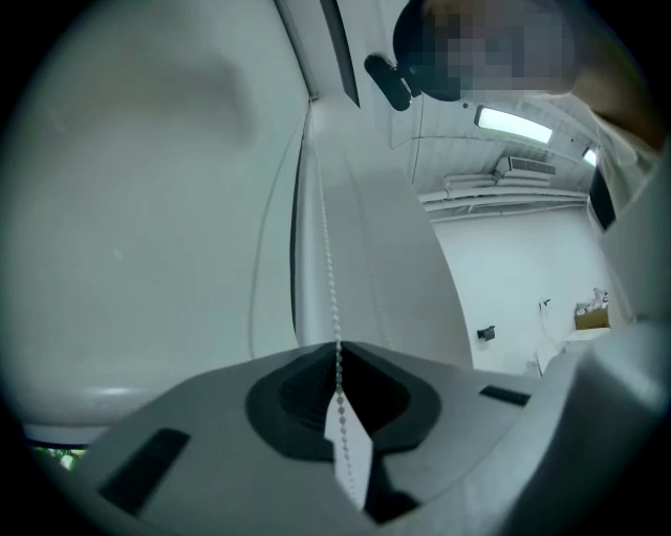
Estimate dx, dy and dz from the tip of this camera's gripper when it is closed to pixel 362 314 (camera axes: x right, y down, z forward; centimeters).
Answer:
(2.5, 0.9, 8.9)

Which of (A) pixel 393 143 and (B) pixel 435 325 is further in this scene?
(A) pixel 393 143

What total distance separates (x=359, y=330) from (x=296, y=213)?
0.786ft

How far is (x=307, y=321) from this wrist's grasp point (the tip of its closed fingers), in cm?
11.5

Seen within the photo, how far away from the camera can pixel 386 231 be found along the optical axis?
0.766 ft

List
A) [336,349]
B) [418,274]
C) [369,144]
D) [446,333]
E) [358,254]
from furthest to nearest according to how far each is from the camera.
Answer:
[369,144], [358,254], [418,274], [446,333], [336,349]

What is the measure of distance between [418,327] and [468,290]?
1.97 meters

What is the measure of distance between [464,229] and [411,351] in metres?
2.40

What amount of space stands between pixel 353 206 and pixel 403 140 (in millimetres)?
1665

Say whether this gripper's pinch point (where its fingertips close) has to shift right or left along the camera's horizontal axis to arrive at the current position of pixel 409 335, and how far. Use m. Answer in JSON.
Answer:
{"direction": "right", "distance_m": 0.081}

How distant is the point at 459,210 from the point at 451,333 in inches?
94.99

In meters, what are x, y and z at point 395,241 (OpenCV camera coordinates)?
(0.088, -0.038, 0.224)

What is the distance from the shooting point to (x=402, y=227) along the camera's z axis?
9.05 inches

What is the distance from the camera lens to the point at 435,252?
0.664 feet

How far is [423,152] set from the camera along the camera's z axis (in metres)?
1.35

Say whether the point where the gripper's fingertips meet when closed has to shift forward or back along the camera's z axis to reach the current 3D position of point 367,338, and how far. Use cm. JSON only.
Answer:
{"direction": "forward", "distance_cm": 7.5}

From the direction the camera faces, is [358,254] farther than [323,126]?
No

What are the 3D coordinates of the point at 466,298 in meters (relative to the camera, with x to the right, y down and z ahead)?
(1.480, 0.369, 1.493)

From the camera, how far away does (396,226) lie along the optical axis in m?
0.23

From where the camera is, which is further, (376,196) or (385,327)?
(376,196)

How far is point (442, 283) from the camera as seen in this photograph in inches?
7.31

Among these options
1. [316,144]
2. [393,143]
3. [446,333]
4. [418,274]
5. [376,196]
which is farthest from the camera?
[393,143]

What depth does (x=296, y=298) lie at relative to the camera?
228mm

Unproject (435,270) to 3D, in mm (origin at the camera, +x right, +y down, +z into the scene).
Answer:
(135, 5, 194)

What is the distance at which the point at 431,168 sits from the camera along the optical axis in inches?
59.27

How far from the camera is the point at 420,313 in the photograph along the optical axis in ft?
0.59

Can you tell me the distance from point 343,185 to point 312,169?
115 mm
